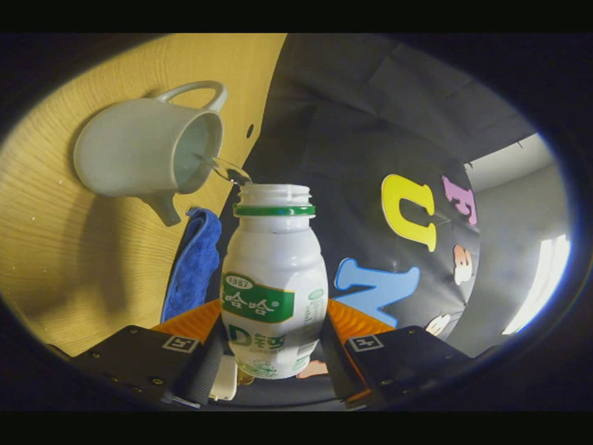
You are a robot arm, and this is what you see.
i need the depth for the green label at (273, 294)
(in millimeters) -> Its depth is about 77mm.
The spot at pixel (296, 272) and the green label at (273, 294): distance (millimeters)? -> Around 15mm, point to point.
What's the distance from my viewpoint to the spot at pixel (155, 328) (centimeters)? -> Looks like 6cm.
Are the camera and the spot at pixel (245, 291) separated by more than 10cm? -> no
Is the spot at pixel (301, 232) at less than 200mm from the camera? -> yes
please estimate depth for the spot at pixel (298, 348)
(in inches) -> The camera is 4in from the spot at pixel (298, 348).
